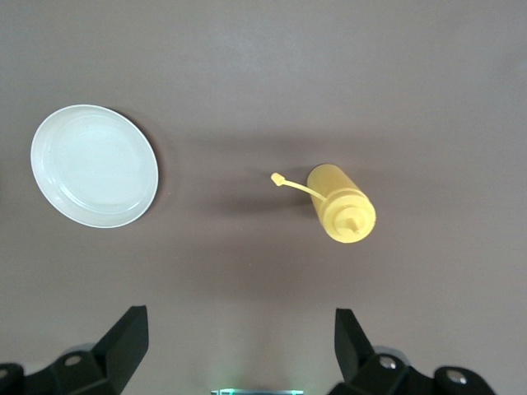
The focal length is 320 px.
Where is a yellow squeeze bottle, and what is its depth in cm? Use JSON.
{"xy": [344, 210], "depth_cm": 36.3}
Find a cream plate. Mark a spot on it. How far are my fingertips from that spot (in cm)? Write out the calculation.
Where the fingertips would meet: pixel (244, 314), depth ≈ 16.4 cm
Cream plate: pixel (94, 164), depth ≈ 51.5 cm
Forward = object depth - fingertip depth = 51.5 - 16.4 = 35.1 cm
Right of the fingertips ≈ -26.7 cm
Down from the fingertips ≈ -11.6 cm
Total distance = sqrt(forward^2 + right^2 + down^2) = sqrt(35.1^2 + (-26.7)^2 + (-11.6)^2) = 45.6 cm
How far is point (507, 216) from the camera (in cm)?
54.8
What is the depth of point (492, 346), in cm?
63.6
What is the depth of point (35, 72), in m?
0.476
